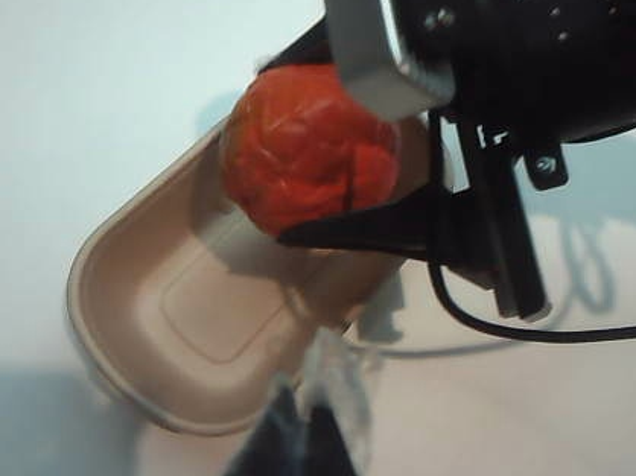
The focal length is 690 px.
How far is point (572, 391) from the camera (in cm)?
36.5
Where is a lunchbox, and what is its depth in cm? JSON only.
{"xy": [117, 341], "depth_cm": 31.9}
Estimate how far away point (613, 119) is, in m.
0.235
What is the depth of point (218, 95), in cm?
40.0
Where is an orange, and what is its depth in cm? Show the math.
Position in the image: (308, 154)
Endpoints: (282, 68), (327, 216)
Size in pixels = √((327 - 282)² + (216 - 68)²) = 155 px
Actual size ≈ 6.1 cm
Distance from the camera = focal length × actual size / size in pixels = 690 × 6.1 / 155 = 27.2 cm
